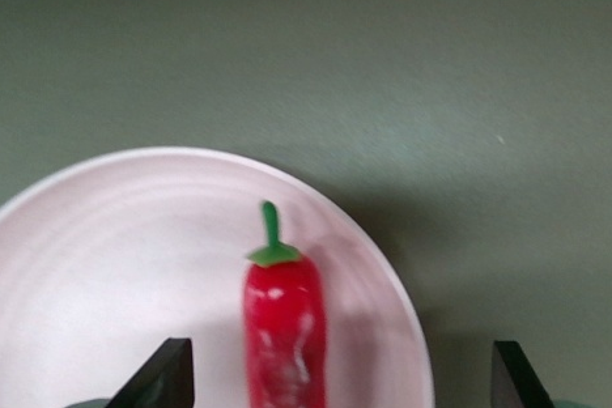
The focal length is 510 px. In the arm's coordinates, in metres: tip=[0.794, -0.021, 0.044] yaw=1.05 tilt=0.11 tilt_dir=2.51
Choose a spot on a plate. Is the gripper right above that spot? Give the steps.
Plate: pixel (115, 256)
Where the gripper would land: (350, 314)
Offset right in the image ≈ -0.097 m
Offset up in the image ≈ 0.024 m
Image right, in the arm's axes = (cos(yaw), sin(yaw)) = (cos(1.05), sin(1.05)) = (0.498, 0.867)
Image up, in the arm's axes = (-sin(yaw), cos(yaw)) = (-0.867, 0.498)
Move = offset right × image right + offset up × image up = -0.097 × (0.498, 0.867) + 0.024 × (-0.867, 0.498) = (-0.069, -0.072) m
Target = tip + move = (0.794, -0.021) + (-0.069, -0.072) = (0.725, -0.093) m
Length of the move = √((-0.069)² + (-0.072)²) = 0.100 m
Lined up (within 0.02 m)? 0.100 ≥ 0.02, so no
